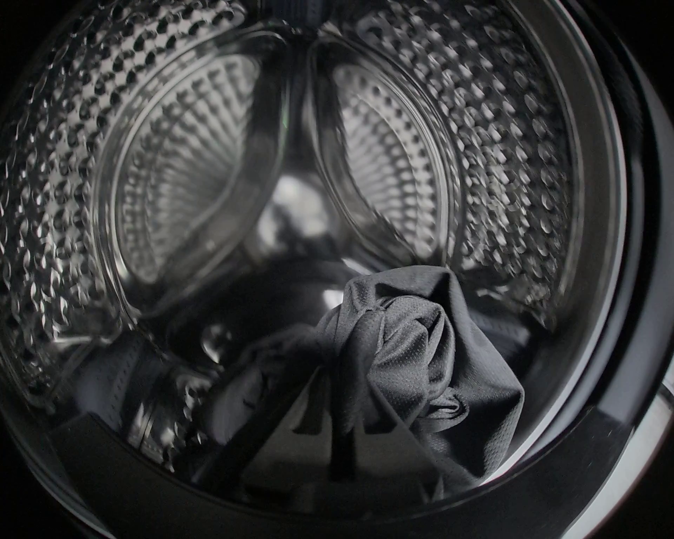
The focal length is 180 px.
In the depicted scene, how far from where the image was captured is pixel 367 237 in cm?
19.9

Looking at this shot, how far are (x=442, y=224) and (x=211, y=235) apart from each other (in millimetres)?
305

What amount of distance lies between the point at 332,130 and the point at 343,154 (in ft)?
0.088

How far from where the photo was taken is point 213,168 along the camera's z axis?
13.8 cm

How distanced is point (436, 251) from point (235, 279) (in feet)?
0.924

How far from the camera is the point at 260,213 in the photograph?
0.154m

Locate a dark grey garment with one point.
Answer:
(414, 364)

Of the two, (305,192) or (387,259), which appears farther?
(387,259)

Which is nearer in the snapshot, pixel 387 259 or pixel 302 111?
pixel 302 111

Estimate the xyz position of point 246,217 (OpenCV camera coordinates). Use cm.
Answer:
(-8.0, -4.6, 15.0)

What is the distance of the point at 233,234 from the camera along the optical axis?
0.153m

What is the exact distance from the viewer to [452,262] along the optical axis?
263 millimetres

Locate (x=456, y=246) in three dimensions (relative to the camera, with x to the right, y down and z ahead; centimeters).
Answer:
(19.0, -3.5, 25.5)

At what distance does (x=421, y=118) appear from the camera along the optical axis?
0.611 feet

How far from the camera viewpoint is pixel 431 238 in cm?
26.5

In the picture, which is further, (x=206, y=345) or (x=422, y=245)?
(x=422, y=245)

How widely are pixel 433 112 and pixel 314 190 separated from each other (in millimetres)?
194

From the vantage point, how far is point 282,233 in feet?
0.551
